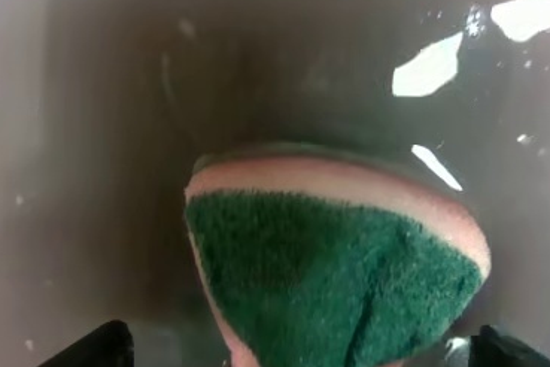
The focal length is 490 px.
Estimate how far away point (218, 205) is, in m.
0.077
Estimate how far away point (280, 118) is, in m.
0.097
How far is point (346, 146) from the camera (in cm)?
9.8
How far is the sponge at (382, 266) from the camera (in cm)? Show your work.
Physical span: about 4.4 cm
Opposite edges: (228, 323), (479, 232)
Apparent span = sqrt((479 - 228)^2 + (323 - 232)^2) = 267 px
Depth = focal length * physical span / apparent span = 490 * 4.4 / 267 = 8.1 cm
